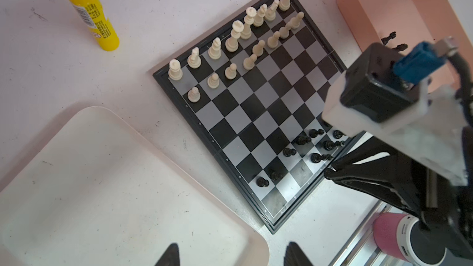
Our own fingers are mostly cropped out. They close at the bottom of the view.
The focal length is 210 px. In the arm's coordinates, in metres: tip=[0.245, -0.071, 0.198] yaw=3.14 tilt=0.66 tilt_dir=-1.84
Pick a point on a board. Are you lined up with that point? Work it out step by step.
Board: at (249, 116)
Where the gripper would land if lowered straight down: (199, 204)
Error right in the image ≈ 0.064 m
Error up in the image ≈ 0.109 m
Image right, in the arm's axes = (cos(yaw), sin(yaw)) = (cos(3.14), sin(3.14)) = (-1.000, 0.002)
Image up, in the arm's axes = (-sin(yaw), cos(yaw)) = (-0.002, -1.000)
Move = error right * image right + error up * image up = 0.064 * (-1.000, 0.002) + 0.109 * (-0.002, -1.000) = (-0.064, -0.109) m
Goal = tip + move = (0.245, -0.071) + (-0.064, -0.109) = (0.181, -0.180) m
Length of the move = sqrt((-0.064)^2 + (-0.109)^2) = 0.126 m
Lined up (within 0.02 m)? 0.126 >= 0.02, so no
